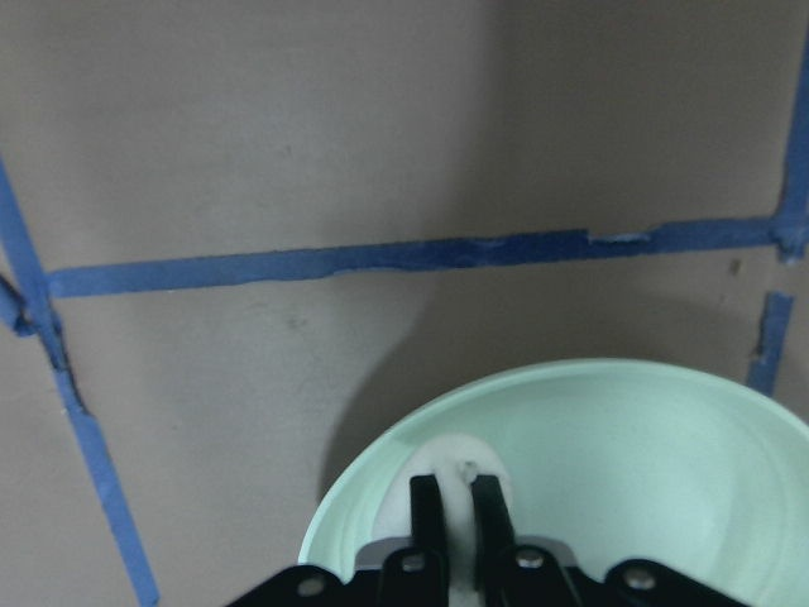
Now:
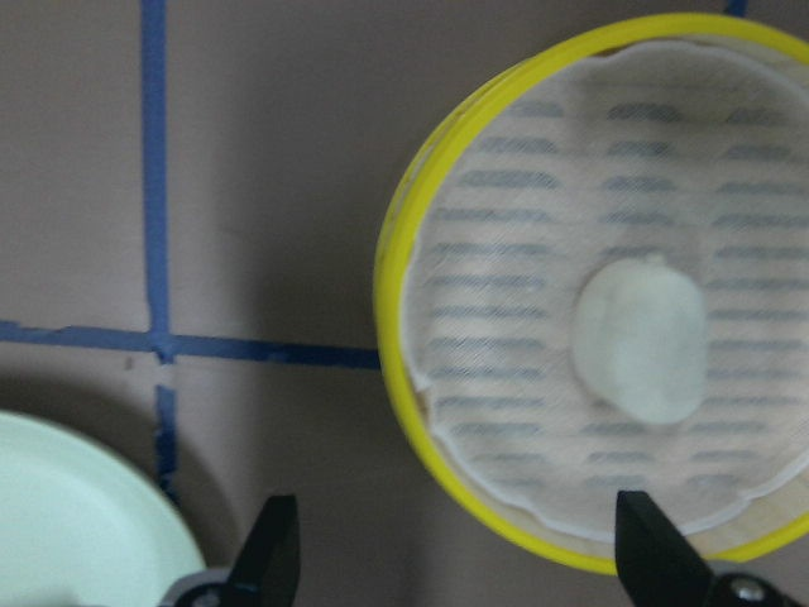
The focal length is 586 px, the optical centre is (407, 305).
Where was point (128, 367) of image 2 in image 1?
[733, 273]
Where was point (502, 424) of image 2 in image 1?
out of view
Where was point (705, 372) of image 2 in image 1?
out of view
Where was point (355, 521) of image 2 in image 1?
out of view
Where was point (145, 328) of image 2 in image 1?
[771, 209]
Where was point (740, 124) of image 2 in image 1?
out of view
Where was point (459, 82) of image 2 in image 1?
out of view
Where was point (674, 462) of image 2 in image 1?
out of view
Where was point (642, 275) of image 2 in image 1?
out of view
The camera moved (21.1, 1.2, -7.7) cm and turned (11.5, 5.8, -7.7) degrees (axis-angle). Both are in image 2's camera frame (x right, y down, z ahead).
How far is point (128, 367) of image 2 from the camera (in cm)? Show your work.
In image 1: (733, 273)
Lens distortion: small
With the camera's turn undone = (733, 273) rotated by (-11.5, -5.8, 7.7) degrees = (657, 429)
Shift in x = 657 - 128 = 529 px
Pixels from centre = 657 - 407 = 250 px
Depth = (focal length * move right - pixels from centre * move ahead) / shift = (586 * 21.1 - 250 * (-7.7)) / 529 = (12364.6 - (-1925)) / 529 = 14289.6 / 529 = 27.0 cm
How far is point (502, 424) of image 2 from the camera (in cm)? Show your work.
In image 1: out of view, so can't triangulate
Depth: about 25.9 cm
